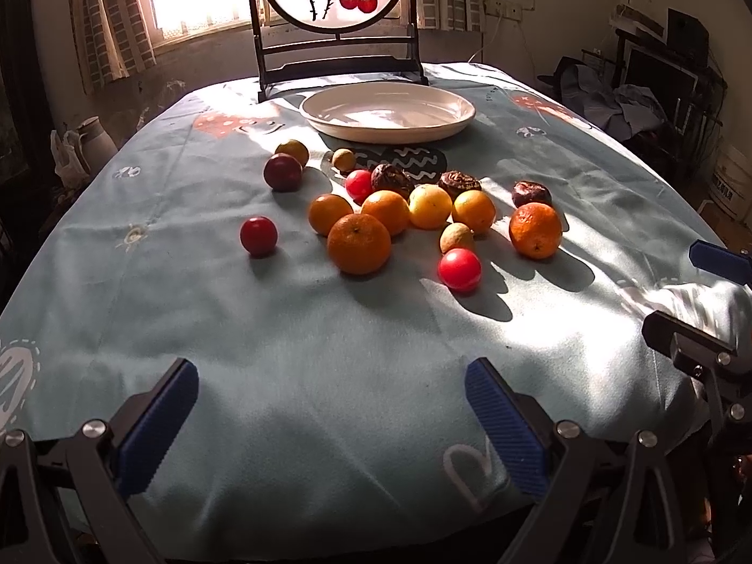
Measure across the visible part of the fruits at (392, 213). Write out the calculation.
Real size ≈ 3.8 cm
Edge pixels: (369, 196), (409, 225)
Size in pixels = √((409 - 369)² + (225 - 196)²) = 49 px
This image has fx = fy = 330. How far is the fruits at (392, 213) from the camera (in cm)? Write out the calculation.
Distance = focal length · real size / size in pixels = 330 · 3.8 / 49 = 25.6 cm
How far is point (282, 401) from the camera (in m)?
0.161
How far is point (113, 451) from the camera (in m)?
0.060
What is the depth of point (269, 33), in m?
1.033
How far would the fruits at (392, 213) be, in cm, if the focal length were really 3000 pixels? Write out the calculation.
Distance = focal length · real size / size in pixels = 3000 · 3.8 / 49 = 232.7 cm
